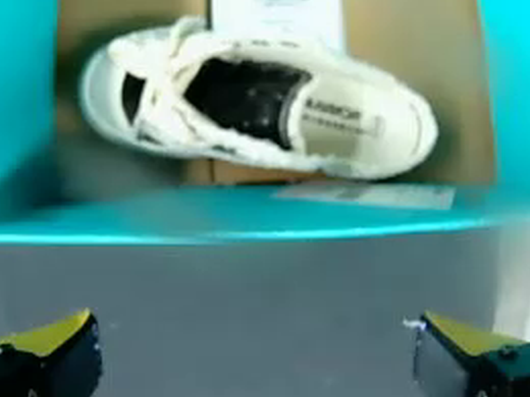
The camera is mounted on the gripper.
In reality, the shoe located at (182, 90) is three inches wide.
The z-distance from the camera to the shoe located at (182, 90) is eleven inches.
